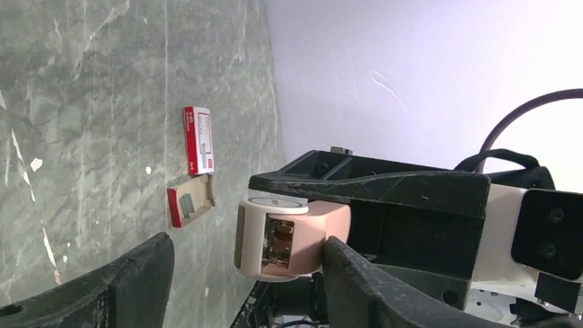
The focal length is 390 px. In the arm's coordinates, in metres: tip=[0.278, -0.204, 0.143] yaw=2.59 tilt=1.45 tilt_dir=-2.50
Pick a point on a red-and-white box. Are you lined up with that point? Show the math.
Red-and-white box: at (195, 113)
Spot straight below the gripper: (246, 240)
Offset right in the picture: about 0.172 m, after correcting for the viewing angle (in raw pixels, the point is left of the landing spot)
Offset up in the picture: about 0.162 m
Picture right, in the arm's axes = (cos(yaw), sin(yaw)) = (cos(2.59), sin(2.59)) = (-0.852, 0.524)
Picture up, in the arm's axes = (-sin(yaw), cos(yaw)) = (-0.524, -0.852)
Move = offset right * picture right + offset up * picture up = 0.172 * (-0.852, 0.524) + 0.162 * (-0.524, -0.852) = (-0.231, -0.048) m
New position = tip + move = (0.278, -0.204) + (-0.231, -0.048) = (0.047, -0.252) m
Distance to move = sqrt((-0.231)^2 + (-0.048)^2) = 0.236 m
Lined up (within 0.02 m)? 0.236 >= 0.02, so no
